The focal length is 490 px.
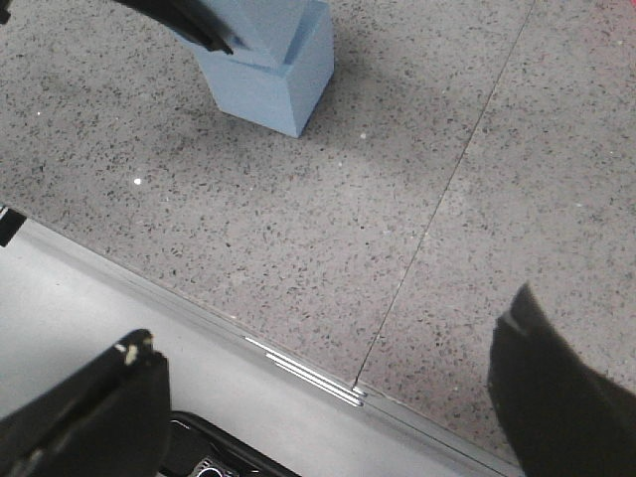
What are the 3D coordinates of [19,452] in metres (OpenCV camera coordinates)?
(-0.041, 0.031, 0.068)

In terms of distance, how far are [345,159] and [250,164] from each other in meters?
0.060

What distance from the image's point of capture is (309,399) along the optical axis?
1.093 metres

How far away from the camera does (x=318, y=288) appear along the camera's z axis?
27.9 cm

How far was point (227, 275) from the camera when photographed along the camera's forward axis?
0.286 m

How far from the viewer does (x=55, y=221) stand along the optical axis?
12.08 inches

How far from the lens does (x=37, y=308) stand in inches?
47.74

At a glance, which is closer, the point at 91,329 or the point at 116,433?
the point at 116,433

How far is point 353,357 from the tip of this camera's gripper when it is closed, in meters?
0.153

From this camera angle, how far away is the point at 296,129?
1.013 ft

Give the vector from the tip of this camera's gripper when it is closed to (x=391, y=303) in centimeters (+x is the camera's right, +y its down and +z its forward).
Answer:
(4.0, 1.1, 15.7)

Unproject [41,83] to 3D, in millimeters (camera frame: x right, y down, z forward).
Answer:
(-193, -101, 349)

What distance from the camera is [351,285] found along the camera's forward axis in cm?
27.9

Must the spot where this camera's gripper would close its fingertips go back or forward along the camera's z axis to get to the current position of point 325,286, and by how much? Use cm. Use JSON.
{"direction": "forward", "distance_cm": 16.3}

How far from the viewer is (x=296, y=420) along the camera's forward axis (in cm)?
108.0

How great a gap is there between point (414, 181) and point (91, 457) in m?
0.248

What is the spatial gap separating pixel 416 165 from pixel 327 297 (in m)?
0.101

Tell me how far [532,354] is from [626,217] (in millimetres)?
236

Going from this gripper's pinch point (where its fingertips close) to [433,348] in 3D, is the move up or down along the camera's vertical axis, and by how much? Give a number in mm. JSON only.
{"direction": "down", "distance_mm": 33}

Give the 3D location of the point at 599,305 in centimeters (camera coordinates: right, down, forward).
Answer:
(15.3, 4.2, 26.6)

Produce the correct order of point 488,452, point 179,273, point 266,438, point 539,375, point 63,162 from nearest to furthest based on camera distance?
1. point 539,375
2. point 488,452
3. point 179,273
4. point 63,162
5. point 266,438

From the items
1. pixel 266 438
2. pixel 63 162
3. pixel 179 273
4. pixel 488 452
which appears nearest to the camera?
pixel 488 452

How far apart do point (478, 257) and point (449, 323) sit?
42 mm

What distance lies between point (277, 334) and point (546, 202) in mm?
174

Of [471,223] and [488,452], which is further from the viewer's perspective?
[471,223]

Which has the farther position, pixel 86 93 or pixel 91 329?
pixel 91 329

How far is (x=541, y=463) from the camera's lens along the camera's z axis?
0.305 feet
